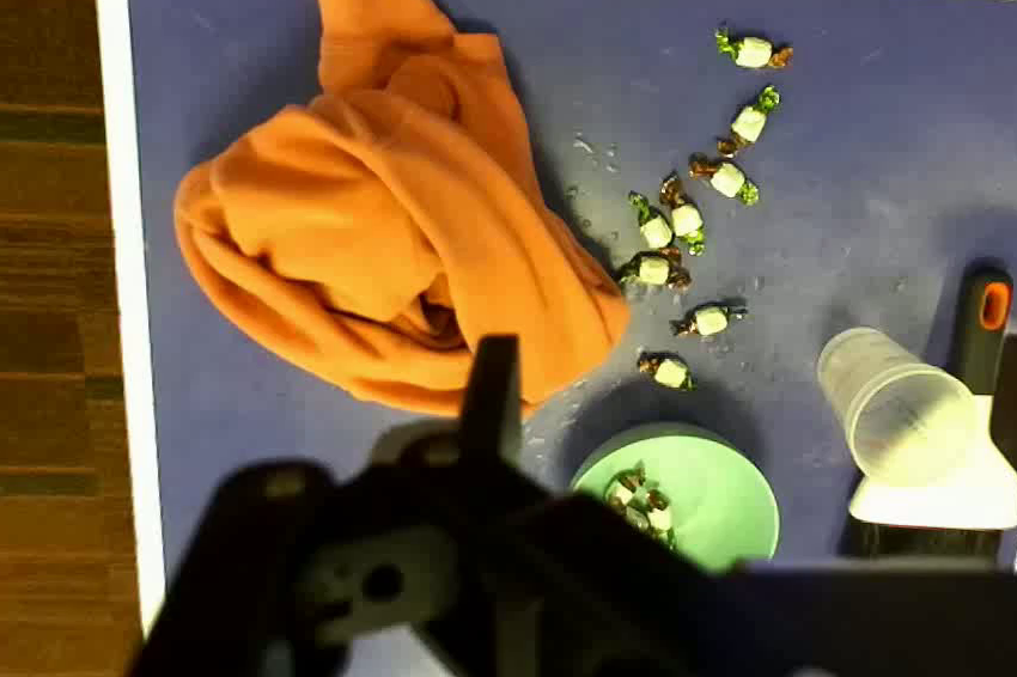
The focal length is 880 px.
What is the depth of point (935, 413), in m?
0.62
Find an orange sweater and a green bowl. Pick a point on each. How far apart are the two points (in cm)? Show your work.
Orange sweater: pixel (377, 246), depth ≈ 49.1 cm
Green bowl: pixel (712, 483), depth ≈ 72.7 cm
Offset across the image ≈ 29.1 cm
Depth offset = 72.7 − 49.1 = 23.6 cm
Total distance = √(offset across the image² + depth offset²) = √(29.1² + 23.6²) = 37.5 cm
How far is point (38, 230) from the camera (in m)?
1.40
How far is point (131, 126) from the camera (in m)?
0.62
